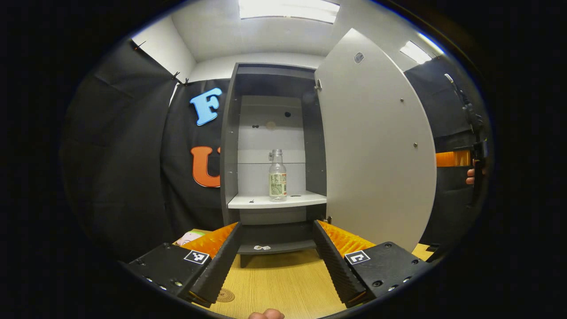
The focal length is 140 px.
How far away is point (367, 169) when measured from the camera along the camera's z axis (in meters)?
0.29

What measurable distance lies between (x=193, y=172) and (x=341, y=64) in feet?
3.21

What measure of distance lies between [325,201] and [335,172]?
11.6 centimetres

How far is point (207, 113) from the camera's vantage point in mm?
856

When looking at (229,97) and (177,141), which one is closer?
(229,97)

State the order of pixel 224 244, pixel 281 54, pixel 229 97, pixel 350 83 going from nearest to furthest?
pixel 224 244, pixel 350 83, pixel 229 97, pixel 281 54

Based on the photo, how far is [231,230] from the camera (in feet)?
0.41

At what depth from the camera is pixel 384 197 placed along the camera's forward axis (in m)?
0.23

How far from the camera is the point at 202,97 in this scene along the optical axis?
0.86 m

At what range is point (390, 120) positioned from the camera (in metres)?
0.21

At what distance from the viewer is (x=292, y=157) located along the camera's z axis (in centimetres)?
71.1

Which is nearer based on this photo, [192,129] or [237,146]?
[237,146]

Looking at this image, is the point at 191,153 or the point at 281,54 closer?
the point at 191,153

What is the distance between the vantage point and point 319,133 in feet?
1.74

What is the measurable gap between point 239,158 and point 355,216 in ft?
1.83

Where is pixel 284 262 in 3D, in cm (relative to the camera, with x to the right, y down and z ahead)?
(1.2, 49.7, 45.9)

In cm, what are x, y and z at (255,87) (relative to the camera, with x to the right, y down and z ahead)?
(-12.4, -39.4, 58.6)

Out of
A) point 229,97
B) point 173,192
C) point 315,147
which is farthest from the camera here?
point 173,192

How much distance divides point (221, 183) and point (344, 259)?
0.39m

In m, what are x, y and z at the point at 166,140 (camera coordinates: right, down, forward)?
(-0.795, -0.158, 0.733)

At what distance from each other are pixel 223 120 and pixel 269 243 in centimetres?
51.9

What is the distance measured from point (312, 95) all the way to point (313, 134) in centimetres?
20.2

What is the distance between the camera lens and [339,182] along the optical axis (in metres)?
0.40
